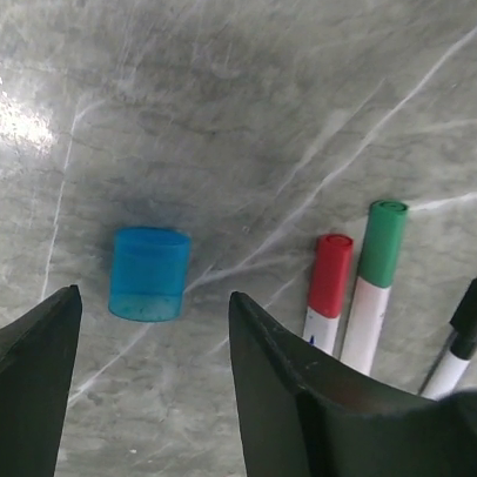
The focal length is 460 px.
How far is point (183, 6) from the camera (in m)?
0.13
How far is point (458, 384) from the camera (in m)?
0.21
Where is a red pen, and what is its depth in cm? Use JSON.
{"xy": [328, 294], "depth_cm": 17.2}
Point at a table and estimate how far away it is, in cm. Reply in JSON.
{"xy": [293, 92], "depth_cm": 14.6}
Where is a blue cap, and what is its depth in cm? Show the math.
Pixel: (149, 271)
Edges: (143, 320), (154, 227)
Span in the image = √((154 − 143)² + (320 − 227)²) = 94 px
True span ≈ 3.3 cm
Distance from the camera = focal length × true span / span in the image = 460 × 3.3 / 94 = 16.1 cm
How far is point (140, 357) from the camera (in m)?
0.19
